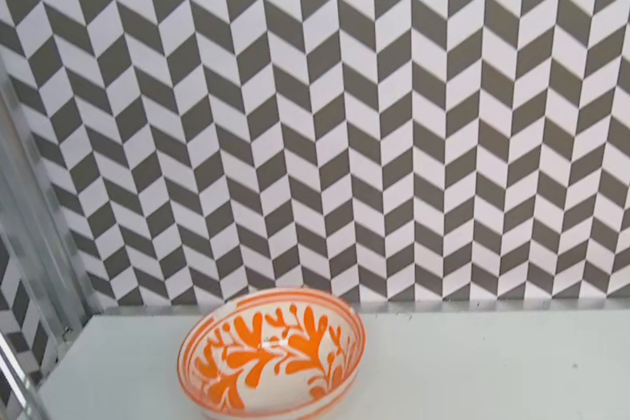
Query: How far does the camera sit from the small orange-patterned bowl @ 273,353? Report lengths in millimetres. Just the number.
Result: 387
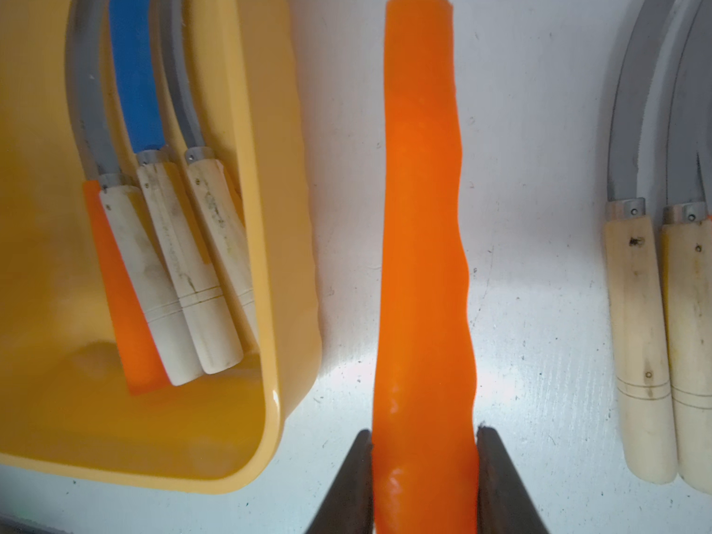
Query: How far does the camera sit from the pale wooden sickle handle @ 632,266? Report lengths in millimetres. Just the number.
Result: 143
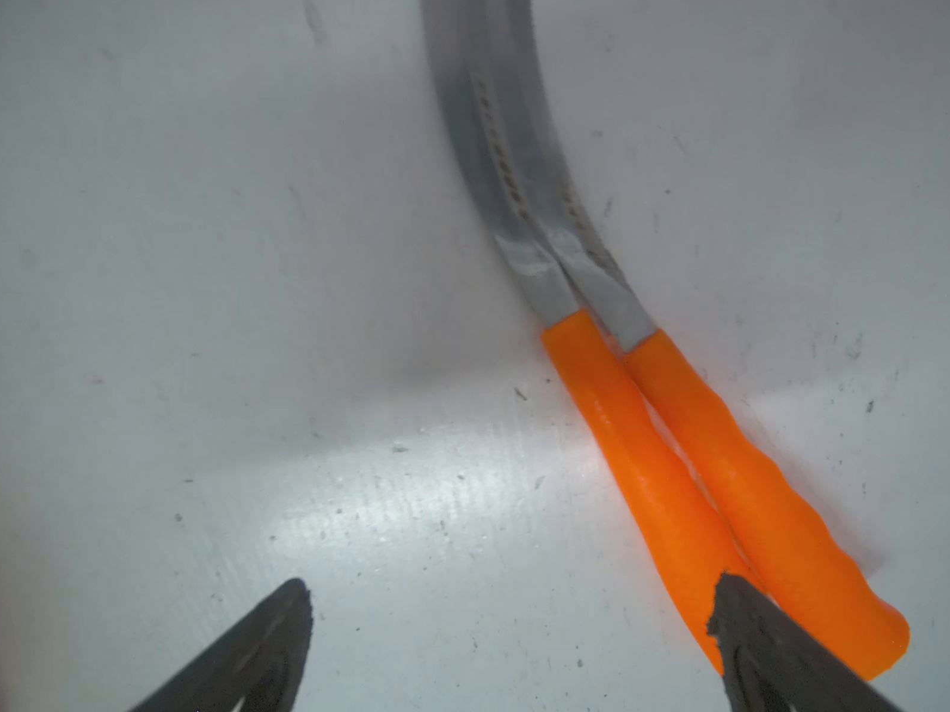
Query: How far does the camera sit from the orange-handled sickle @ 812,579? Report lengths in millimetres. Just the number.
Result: 120
